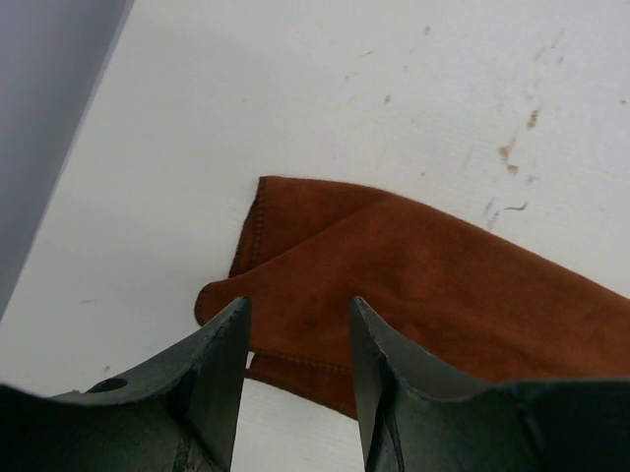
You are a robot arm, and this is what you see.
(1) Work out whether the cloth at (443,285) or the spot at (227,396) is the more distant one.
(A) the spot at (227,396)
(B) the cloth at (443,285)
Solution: B
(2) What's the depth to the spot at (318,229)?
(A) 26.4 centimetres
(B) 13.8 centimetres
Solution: A
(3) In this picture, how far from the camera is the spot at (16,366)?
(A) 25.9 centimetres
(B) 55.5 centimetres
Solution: A
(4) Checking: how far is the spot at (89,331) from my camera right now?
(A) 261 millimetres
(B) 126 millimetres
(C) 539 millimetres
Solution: A
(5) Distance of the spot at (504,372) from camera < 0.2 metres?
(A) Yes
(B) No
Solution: B
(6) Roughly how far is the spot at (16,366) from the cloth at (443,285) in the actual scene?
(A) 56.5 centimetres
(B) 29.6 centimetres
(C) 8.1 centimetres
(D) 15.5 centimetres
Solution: B
